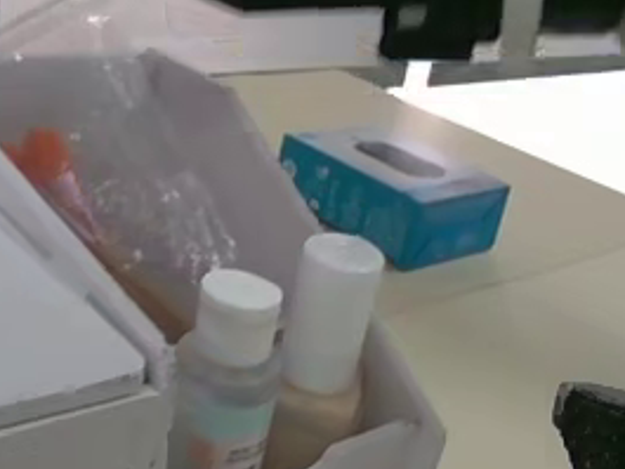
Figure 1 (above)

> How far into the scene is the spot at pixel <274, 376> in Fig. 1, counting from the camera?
Approximately 27cm.
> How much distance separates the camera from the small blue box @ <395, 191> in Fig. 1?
Approximately 56cm.
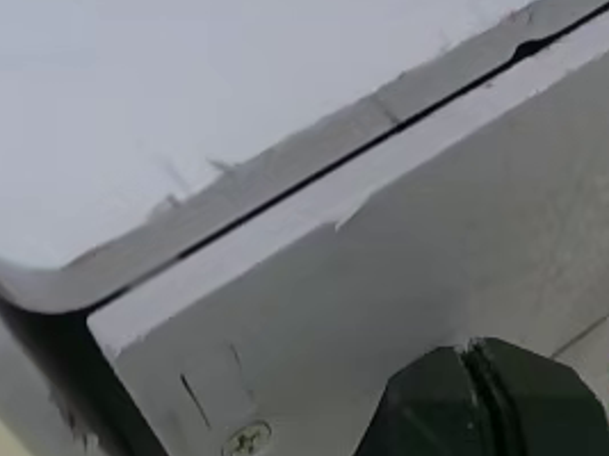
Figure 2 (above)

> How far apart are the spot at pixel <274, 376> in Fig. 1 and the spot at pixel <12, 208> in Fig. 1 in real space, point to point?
Approximately 9cm.
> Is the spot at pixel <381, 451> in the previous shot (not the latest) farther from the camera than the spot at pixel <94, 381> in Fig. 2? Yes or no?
Yes.
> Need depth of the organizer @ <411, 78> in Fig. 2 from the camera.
Approximately 8cm.
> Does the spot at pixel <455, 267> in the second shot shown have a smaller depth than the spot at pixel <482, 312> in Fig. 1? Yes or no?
Yes.
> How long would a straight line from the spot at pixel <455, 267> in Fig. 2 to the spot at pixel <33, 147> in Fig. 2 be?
Approximately 4cm.
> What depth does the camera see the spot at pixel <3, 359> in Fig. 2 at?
Approximately 7cm.
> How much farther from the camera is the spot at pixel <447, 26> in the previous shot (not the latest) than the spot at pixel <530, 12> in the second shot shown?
23cm.
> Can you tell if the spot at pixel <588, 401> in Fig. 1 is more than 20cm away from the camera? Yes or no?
No.
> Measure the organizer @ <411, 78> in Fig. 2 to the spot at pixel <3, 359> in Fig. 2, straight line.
Approximately 4cm.
